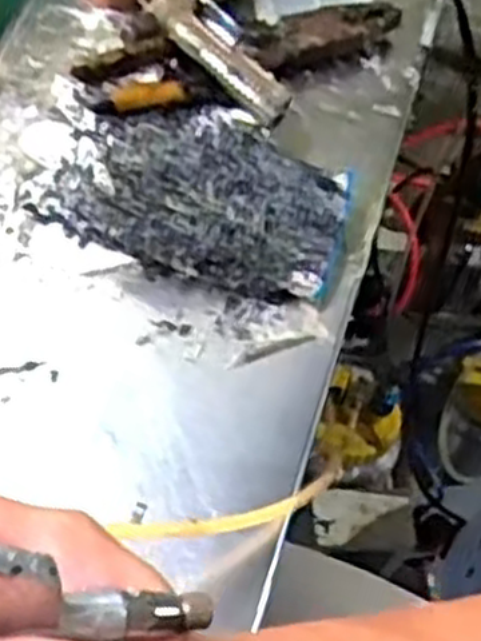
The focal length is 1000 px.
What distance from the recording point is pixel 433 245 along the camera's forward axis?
4.095ft

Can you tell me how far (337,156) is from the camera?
0.589 m

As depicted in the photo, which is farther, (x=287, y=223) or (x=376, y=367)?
(x=376, y=367)

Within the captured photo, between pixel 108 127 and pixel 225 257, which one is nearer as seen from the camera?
pixel 225 257

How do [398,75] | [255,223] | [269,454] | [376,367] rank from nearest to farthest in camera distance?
[269,454] → [255,223] → [398,75] → [376,367]

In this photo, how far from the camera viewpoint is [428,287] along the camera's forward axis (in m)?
1.244

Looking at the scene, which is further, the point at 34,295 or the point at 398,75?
the point at 398,75

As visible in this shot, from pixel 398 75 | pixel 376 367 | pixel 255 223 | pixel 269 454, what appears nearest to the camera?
pixel 269 454

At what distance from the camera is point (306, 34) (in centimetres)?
60.9

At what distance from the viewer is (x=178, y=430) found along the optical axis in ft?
1.569

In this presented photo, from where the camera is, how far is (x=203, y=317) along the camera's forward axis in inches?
20.19

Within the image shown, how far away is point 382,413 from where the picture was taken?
1040 mm

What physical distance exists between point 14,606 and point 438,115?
1.667 metres

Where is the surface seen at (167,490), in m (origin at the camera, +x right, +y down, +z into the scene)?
(-0.034, 0.079, 0.459)

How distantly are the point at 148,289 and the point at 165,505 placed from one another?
0.121 meters

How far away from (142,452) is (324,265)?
0.461 ft

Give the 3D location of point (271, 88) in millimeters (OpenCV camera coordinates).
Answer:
(15, -120, 558)

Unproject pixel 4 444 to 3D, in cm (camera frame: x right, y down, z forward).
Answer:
(-11.1, 5.8, 46.4)

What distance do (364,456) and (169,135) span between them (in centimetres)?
54.9

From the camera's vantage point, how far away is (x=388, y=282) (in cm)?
124.6

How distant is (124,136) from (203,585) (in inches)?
10.07

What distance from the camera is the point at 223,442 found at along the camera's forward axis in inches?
19.03

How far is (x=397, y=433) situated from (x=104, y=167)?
58.5 cm
